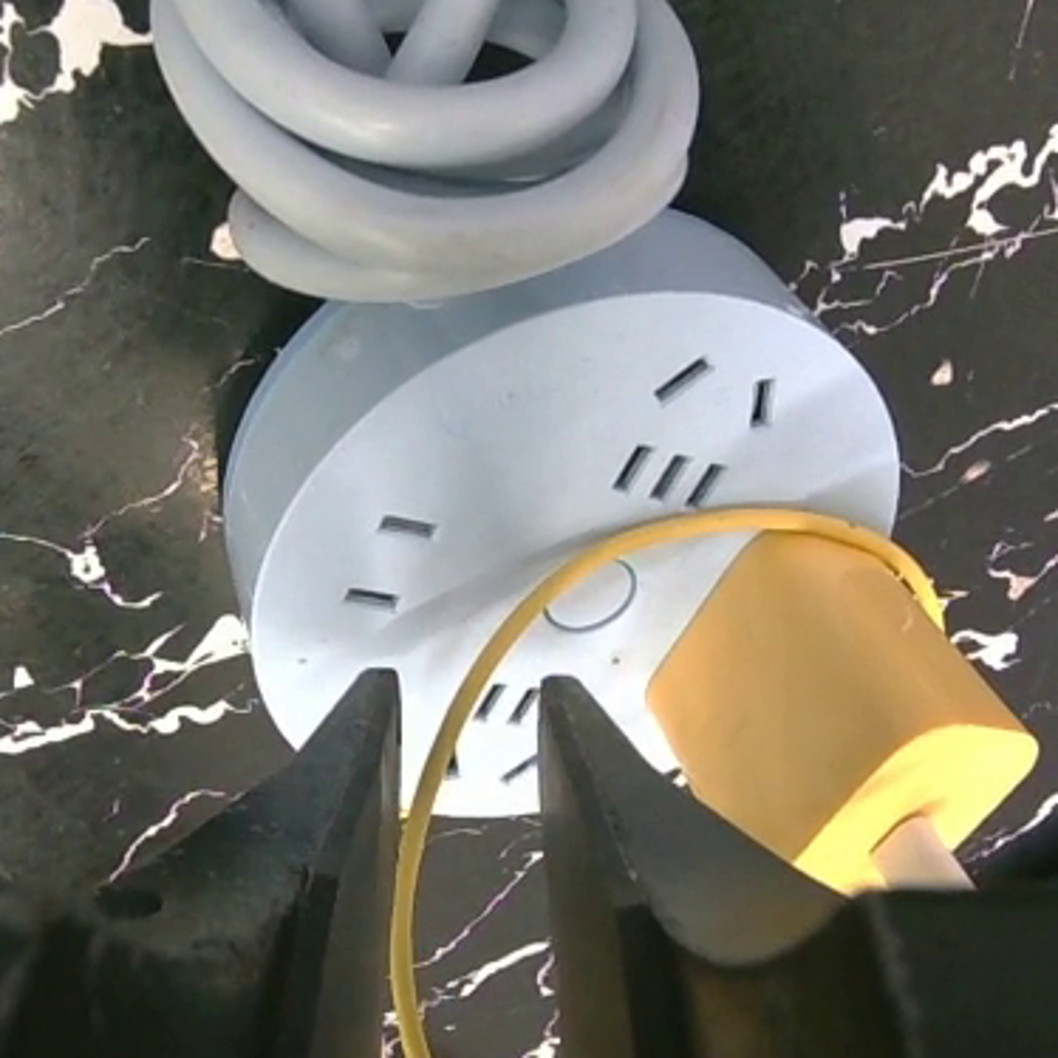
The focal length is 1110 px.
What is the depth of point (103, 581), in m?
0.177
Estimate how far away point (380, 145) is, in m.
0.102
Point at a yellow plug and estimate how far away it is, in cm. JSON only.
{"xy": [824, 717], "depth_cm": 14.6}
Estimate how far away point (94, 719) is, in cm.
19.4
